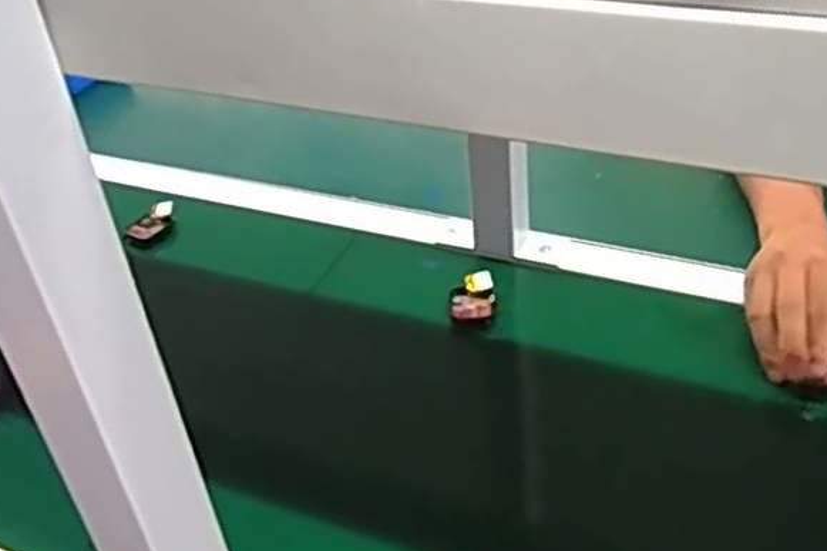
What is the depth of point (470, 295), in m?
0.743
